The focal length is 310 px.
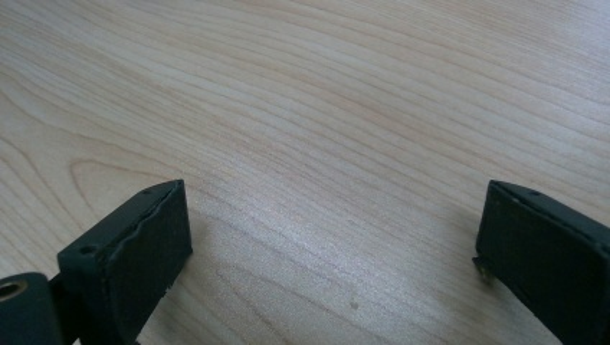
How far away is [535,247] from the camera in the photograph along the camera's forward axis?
0.066 metres

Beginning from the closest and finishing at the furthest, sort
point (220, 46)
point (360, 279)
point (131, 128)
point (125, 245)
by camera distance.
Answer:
point (125, 245), point (360, 279), point (131, 128), point (220, 46)

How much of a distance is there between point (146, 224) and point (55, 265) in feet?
0.180

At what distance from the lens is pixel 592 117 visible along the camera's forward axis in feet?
0.389

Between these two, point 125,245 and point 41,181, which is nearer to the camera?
point 125,245

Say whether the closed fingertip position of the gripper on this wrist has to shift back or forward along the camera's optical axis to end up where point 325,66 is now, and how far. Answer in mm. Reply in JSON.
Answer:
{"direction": "forward", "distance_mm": 19}

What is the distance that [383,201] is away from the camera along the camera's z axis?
0.338ft

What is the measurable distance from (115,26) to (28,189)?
0.273ft

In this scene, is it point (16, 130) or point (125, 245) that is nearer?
point (125, 245)

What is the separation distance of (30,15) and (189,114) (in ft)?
0.343

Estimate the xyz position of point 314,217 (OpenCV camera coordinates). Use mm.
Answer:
(3, 15, 101)

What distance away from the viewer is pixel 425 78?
5.05 inches

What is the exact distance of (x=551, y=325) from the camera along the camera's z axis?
0.064 m

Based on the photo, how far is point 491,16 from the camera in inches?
5.74

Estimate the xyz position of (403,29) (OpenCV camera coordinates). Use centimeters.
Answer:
(4.5, -6.5, 14.2)

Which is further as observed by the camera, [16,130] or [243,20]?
[243,20]

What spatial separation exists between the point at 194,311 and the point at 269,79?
0.291ft

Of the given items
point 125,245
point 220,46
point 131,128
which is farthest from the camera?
point 220,46

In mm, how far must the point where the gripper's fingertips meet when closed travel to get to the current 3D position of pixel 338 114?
30

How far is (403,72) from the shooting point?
0.130 metres

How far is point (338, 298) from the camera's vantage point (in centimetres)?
9.0

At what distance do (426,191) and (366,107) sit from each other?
0.131 ft

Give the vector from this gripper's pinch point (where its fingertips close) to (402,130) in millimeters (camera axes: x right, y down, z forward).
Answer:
(27, -22, 4)

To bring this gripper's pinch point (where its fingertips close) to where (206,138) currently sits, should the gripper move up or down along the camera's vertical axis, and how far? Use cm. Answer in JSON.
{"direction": "up", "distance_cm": 1.9}

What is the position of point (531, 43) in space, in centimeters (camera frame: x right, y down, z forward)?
(10.1, -5.7, 13.7)

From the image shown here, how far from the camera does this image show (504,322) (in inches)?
3.40

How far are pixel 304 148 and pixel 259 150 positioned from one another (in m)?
0.016
